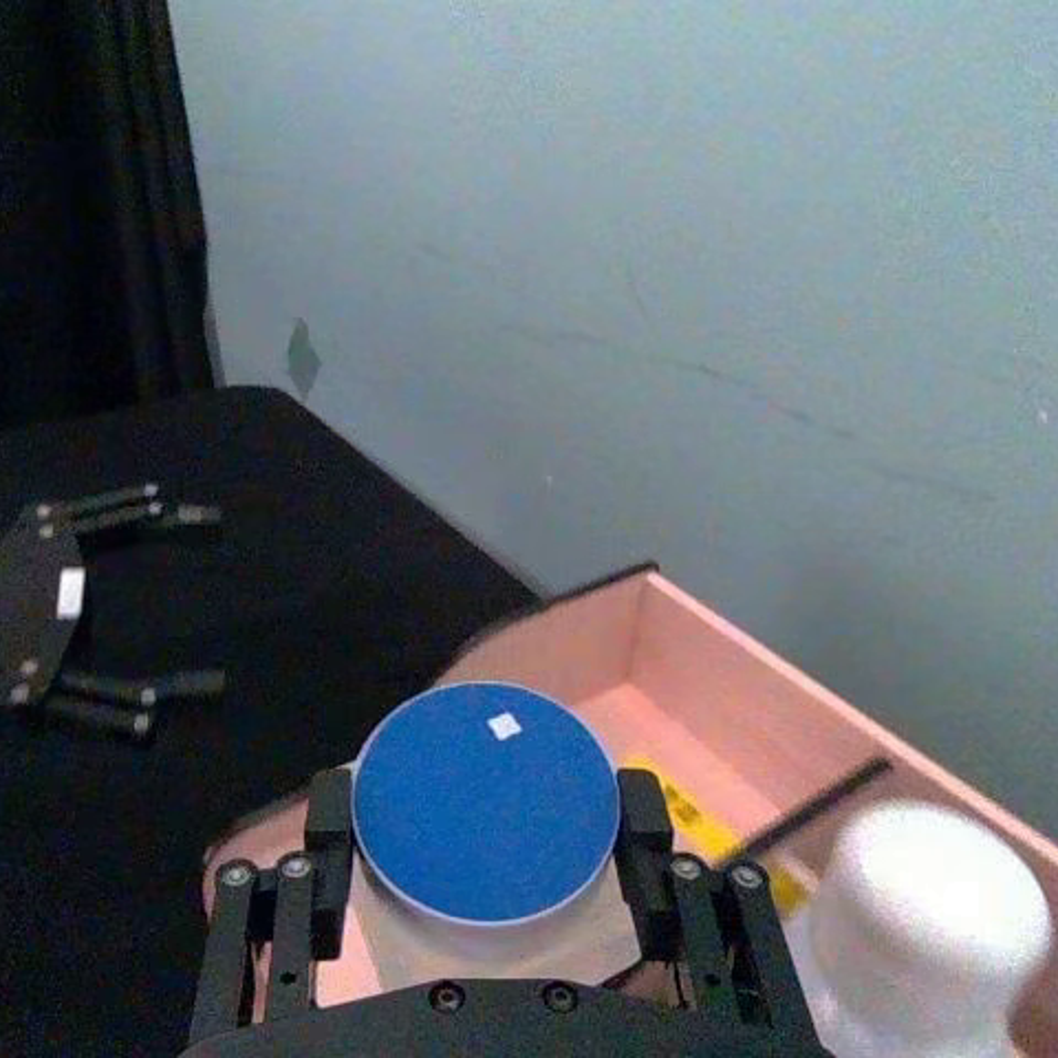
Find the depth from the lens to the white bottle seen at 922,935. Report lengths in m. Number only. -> 0.148
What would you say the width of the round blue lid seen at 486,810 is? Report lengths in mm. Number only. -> 45
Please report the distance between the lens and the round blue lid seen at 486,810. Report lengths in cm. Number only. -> 14.9
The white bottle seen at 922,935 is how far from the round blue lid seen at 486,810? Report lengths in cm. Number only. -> 7.8
